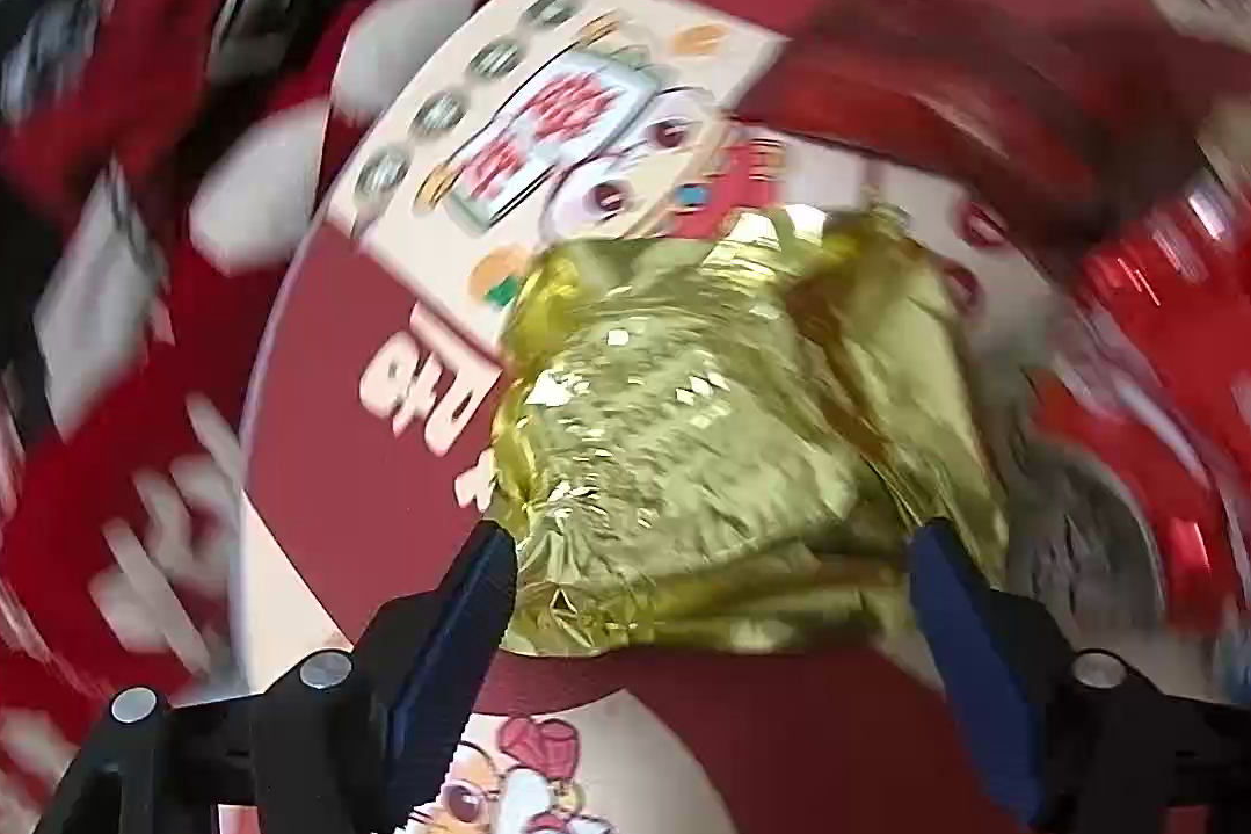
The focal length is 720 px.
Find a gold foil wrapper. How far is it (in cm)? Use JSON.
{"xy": [727, 432], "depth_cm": 14.7}
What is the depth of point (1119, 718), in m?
0.062
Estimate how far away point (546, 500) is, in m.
0.154
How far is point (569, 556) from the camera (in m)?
0.148
